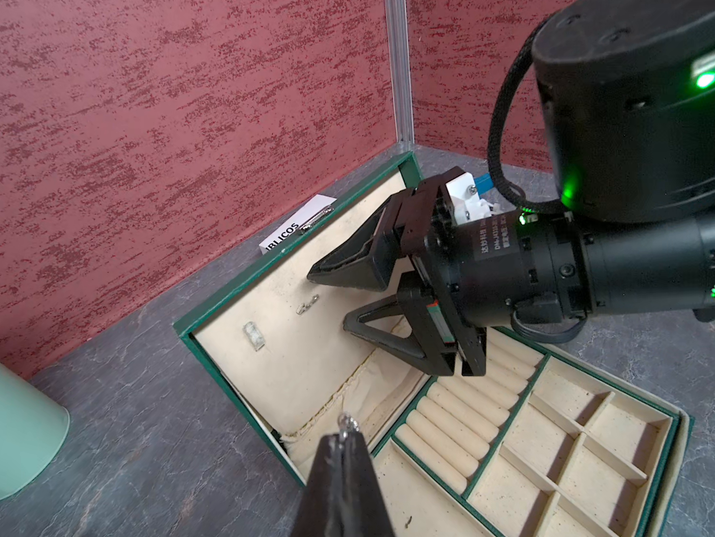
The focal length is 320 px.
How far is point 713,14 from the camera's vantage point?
0.247 ft

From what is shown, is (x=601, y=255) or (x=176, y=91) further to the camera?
(x=176, y=91)

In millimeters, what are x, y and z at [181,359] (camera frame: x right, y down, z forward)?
(-247, 120, 444)

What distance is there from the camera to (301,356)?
25.5 centimetres

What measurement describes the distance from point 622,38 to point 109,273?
0.651 meters

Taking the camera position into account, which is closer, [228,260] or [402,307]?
[402,307]

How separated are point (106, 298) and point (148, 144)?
0.254 metres

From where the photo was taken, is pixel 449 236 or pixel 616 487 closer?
pixel 449 236

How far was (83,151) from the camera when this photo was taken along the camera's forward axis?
0.440 meters

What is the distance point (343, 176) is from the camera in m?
0.807

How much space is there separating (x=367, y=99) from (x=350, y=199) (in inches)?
24.01

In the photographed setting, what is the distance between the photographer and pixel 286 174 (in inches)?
27.10

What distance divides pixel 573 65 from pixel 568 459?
260 mm

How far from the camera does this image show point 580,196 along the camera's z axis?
12.5 cm

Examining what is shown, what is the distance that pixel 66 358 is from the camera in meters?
0.482

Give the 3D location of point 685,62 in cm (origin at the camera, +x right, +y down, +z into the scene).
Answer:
(7.8, -4.6, 8.1)

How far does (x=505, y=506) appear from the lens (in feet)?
0.795

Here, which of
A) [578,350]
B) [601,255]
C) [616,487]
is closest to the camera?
[601,255]

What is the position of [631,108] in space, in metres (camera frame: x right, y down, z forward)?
(0.076, -0.042, 0.093)

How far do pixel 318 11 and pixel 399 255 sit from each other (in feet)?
2.044

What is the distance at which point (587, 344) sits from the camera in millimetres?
366

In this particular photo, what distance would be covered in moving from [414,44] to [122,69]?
0.593m

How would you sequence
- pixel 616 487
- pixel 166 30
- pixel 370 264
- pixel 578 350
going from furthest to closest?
pixel 166 30 → pixel 578 350 → pixel 616 487 → pixel 370 264
